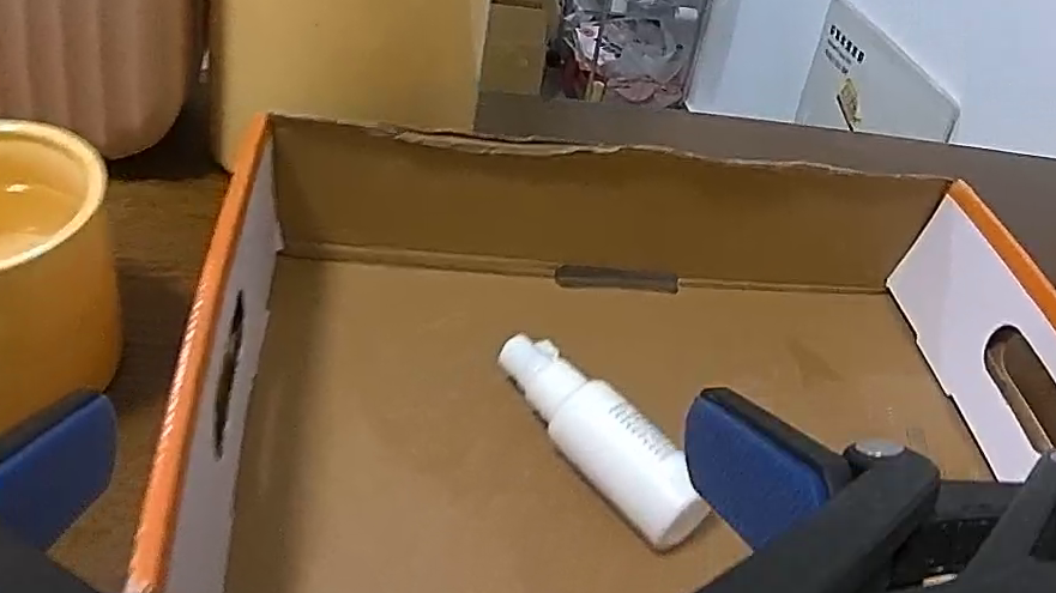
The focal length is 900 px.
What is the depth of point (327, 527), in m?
0.27
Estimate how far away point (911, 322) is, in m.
0.38
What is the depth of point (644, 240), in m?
0.39
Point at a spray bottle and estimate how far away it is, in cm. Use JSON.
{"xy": [603, 437], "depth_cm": 28.5}
